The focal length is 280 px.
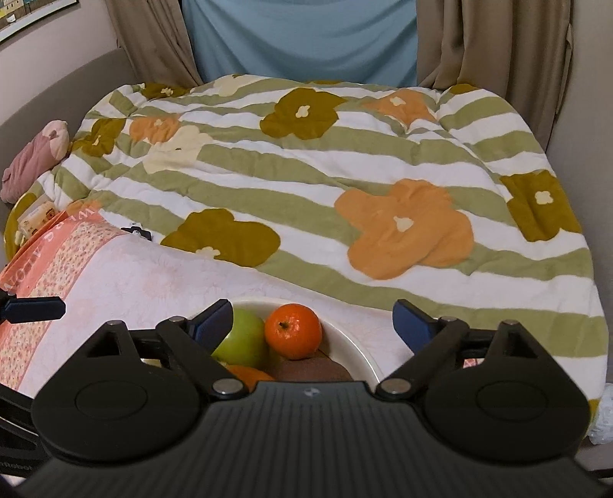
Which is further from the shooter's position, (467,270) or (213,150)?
(213,150)

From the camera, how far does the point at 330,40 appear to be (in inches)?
42.22

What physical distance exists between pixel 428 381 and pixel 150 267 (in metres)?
0.32

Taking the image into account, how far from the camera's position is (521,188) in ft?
1.81

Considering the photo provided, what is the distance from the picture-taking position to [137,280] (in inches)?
11.06

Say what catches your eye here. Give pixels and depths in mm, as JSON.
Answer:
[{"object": "bowl", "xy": [360, 354], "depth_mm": 180}, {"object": "small mandarin", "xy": [292, 331], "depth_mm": 176}, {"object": "brown fruit", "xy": [312, 369], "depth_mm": 171}, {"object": "green apple", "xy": [241, 340], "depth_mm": 180}]

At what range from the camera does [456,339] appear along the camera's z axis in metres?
0.08

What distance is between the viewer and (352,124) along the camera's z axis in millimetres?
677

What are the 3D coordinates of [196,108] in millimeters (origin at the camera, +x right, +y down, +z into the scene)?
(-446, -498, 977)

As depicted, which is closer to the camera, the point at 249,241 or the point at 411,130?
the point at 249,241

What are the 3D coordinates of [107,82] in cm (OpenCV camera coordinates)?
(-105.8, -79.7, 104.4)

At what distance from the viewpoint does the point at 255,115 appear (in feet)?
2.78

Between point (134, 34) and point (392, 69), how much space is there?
1.38 meters

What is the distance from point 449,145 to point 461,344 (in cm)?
64.5

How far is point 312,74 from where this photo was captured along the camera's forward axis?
1.22m

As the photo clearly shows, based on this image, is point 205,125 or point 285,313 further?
point 205,125

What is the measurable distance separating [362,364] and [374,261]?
0.32 metres

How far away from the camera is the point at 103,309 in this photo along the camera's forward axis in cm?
25.7
